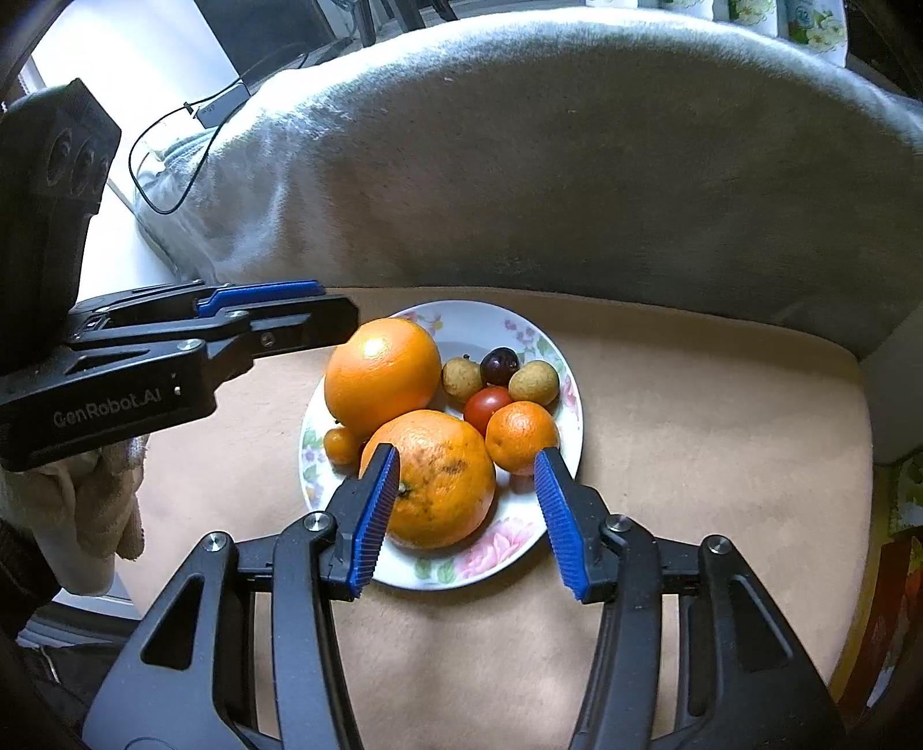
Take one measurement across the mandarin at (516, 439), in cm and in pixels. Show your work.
Real span ≈ 3.6 cm
Opposite edges: (495, 464), (544, 408)
Span in pixels = sqrt((544 - 495)^2 + (464 - 408)^2) = 74 px
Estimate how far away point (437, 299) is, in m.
0.262
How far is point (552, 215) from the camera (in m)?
0.176
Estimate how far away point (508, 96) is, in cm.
12.1
